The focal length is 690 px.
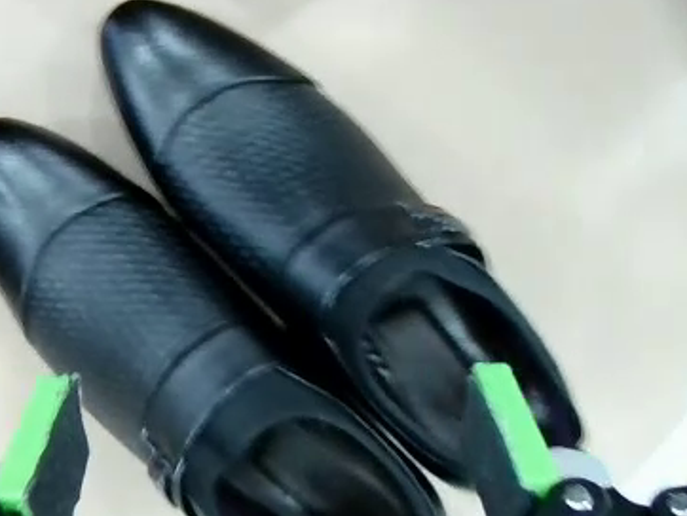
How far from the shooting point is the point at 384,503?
0.239 meters

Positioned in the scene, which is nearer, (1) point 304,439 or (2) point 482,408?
(2) point 482,408

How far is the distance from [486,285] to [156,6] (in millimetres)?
181

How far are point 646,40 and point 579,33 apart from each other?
0.048 meters

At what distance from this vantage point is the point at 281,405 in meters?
0.224

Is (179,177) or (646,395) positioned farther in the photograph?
(646,395)

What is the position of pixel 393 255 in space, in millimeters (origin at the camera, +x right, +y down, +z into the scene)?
(18, -1, 241)

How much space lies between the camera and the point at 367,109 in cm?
33.0

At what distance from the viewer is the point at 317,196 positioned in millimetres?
255

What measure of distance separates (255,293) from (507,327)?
0.320 ft

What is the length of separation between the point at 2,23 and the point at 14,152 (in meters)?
0.081

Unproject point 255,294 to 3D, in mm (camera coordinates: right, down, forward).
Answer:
(-33, 14, 259)

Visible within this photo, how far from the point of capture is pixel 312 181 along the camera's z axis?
0.259m

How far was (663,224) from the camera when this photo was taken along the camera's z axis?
369mm

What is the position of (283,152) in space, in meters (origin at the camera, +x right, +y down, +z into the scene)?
(-0.023, -0.041, 0.264)

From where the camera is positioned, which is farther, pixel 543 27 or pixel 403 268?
pixel 543 27

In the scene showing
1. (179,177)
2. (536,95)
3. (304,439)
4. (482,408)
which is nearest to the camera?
(482,408)

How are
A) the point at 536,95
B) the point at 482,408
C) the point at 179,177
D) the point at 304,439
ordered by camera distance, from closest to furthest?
the point at 482,408 < the point at 304,439 < the point at 179,177 < the point at 536,95

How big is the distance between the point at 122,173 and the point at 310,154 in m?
0.098

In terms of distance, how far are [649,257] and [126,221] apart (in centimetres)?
28.2

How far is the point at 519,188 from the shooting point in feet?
1.142

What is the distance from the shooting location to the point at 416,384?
9.82 inches

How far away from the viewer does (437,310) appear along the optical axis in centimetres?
25.3
